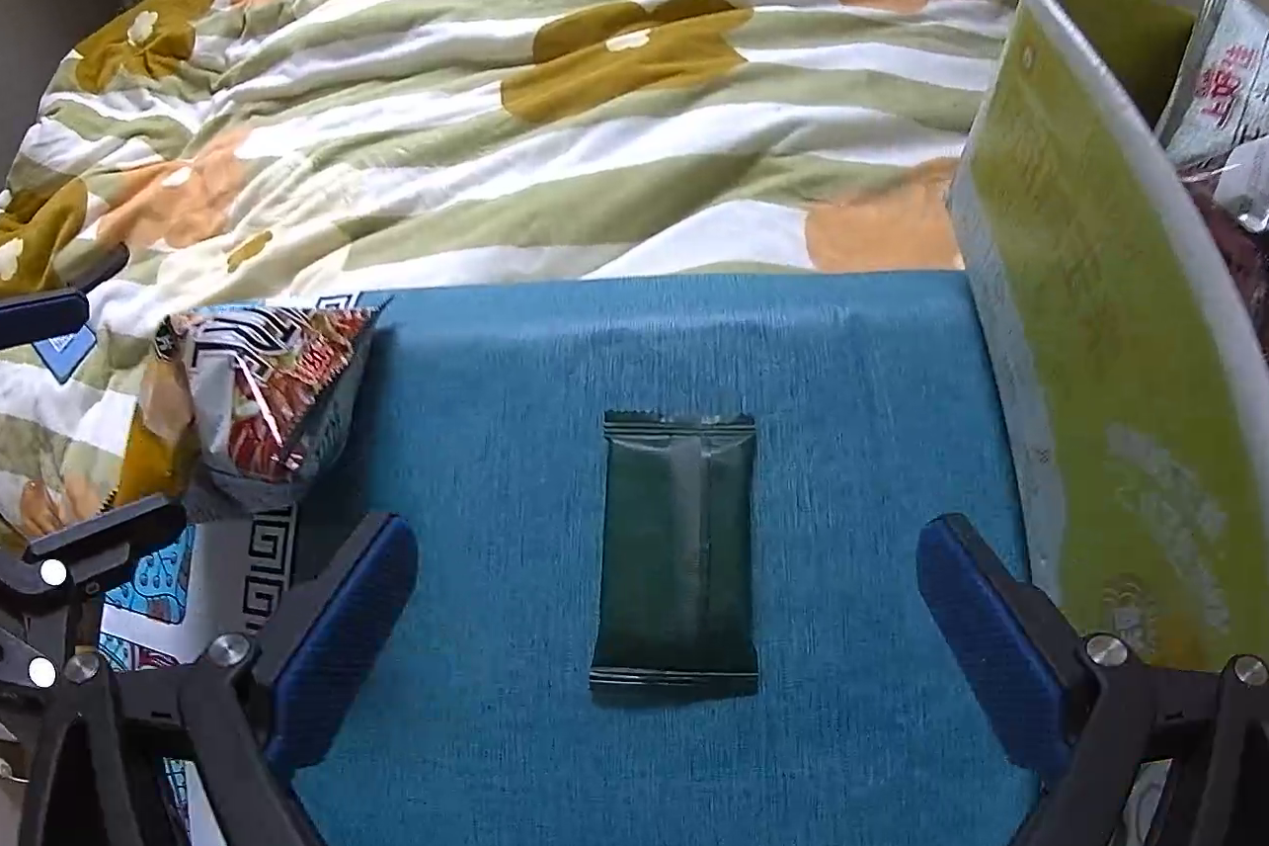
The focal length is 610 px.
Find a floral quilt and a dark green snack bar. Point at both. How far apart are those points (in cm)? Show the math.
Floral quilt: at (513, 97), depth ≈ 57.6 cm
Dark green snack bar: at (674, 555), depth ≈ 19.0 cm
Gap across the image ≈ 36.3 cm
Depth gap = 57.6 - 19.0 = 38.6 cm
Distance = sqrt(gap across the image^2 + depth gap^2) = sqrt(36.3^2 + 38.6^2) = 53.0 cm
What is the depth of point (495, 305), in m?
0.25
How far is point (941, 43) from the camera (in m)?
0.57
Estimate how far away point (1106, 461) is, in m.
0.14
